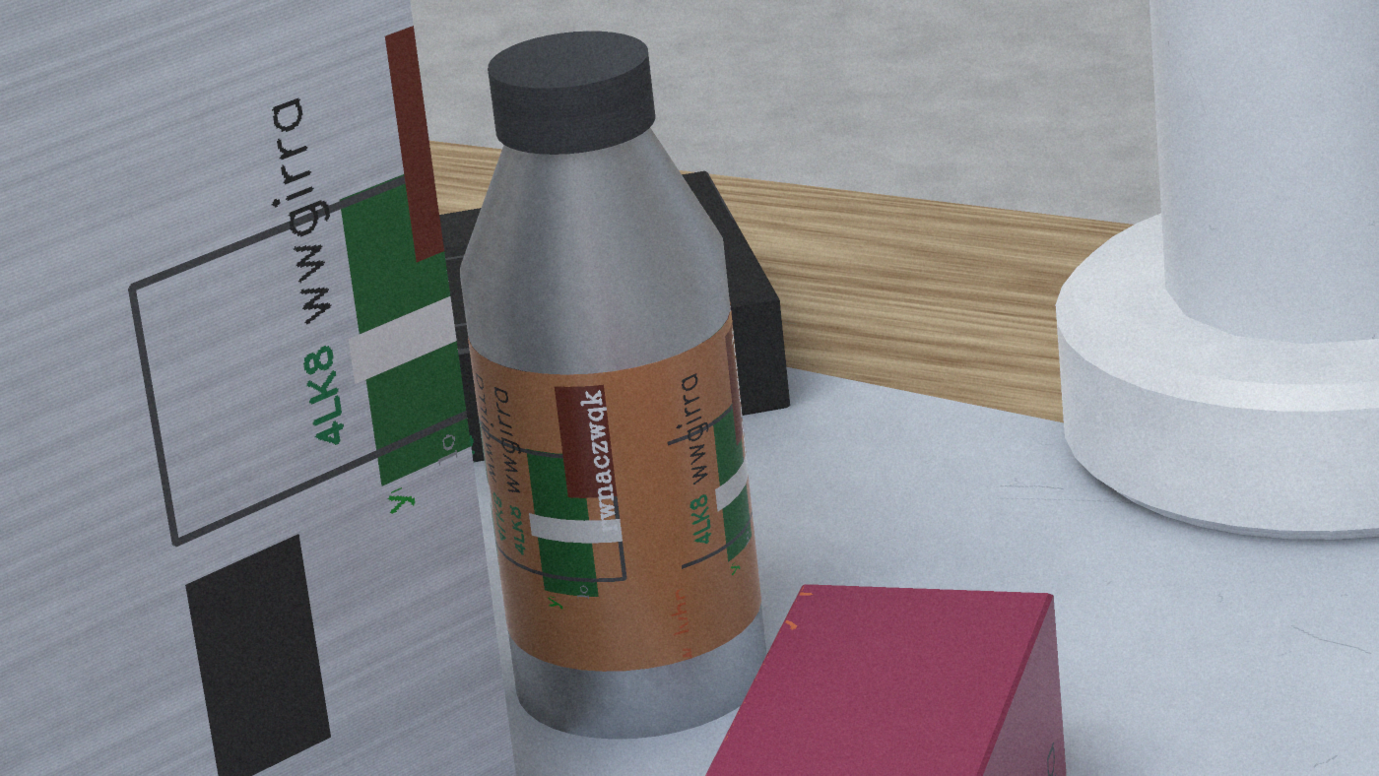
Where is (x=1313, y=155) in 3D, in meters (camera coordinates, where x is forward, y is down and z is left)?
(0.806, -0.047, -0.126)

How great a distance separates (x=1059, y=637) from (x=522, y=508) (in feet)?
0.371

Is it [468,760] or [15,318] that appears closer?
[15,318]

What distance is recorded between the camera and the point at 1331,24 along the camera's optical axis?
79.4 centimetres

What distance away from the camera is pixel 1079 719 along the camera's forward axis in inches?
30.02

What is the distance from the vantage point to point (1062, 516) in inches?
33.10

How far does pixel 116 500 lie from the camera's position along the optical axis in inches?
25.98

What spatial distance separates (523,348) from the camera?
29.24 inches

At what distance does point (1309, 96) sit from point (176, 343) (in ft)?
0.842

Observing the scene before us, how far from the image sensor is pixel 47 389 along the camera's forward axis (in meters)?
0.645

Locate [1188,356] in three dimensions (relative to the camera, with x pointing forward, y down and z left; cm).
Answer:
(82.3, -0.6, -10.3)

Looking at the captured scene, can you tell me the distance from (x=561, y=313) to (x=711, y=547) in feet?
0.192

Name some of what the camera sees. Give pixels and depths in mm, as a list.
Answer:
- bottle (609, 405): 744 mm

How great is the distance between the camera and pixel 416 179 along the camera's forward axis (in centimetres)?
68.5

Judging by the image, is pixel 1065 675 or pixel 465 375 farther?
pixel 465 375

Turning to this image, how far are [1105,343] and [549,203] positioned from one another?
0.151 metres

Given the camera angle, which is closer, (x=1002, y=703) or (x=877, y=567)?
(x=1002, y=703)

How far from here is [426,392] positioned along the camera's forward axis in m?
0.698
